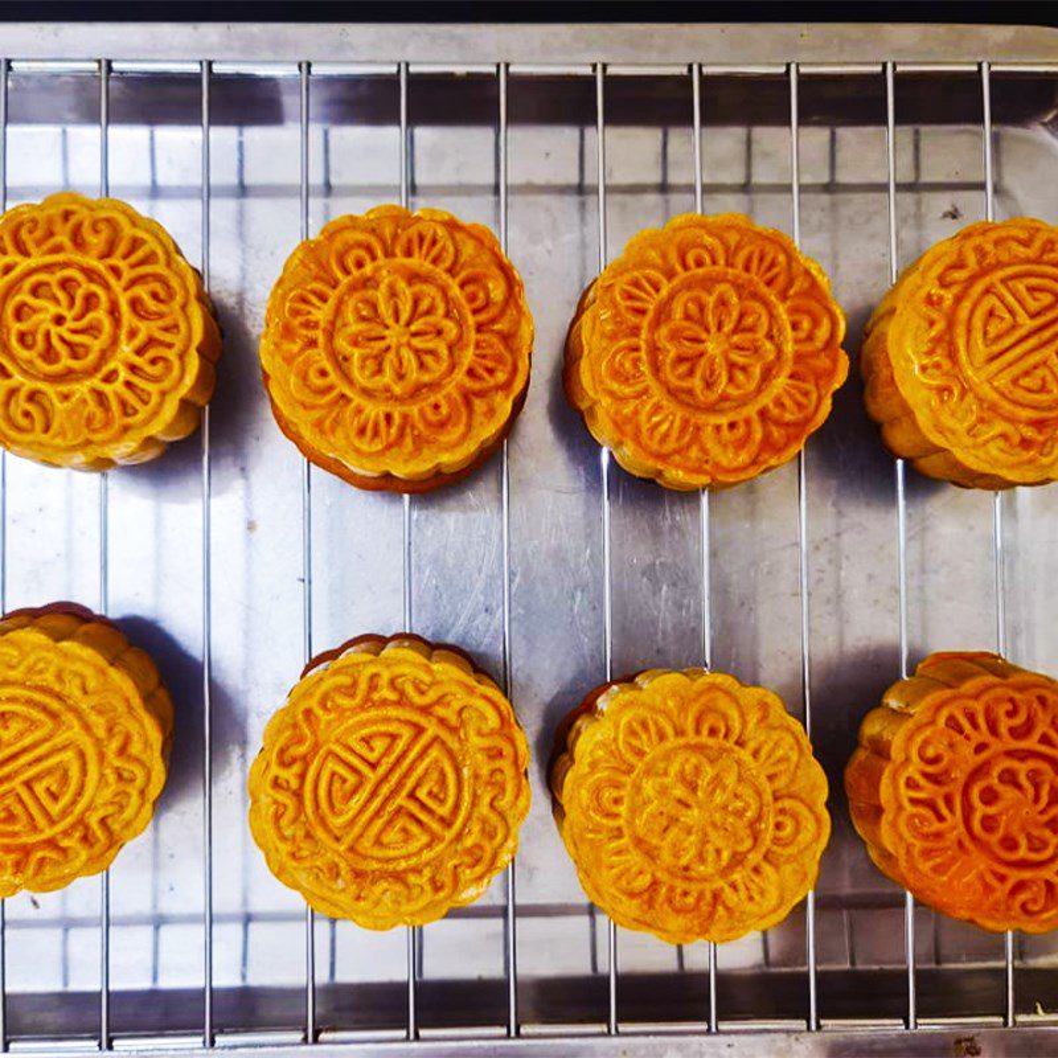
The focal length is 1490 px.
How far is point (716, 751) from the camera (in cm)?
35.8
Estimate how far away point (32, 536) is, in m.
0.402
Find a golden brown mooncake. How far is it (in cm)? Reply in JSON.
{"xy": [398, 347], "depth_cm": 35.4}
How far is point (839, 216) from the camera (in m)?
0.414
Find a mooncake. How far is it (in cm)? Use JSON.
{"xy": [390, 783], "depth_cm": 35.2}
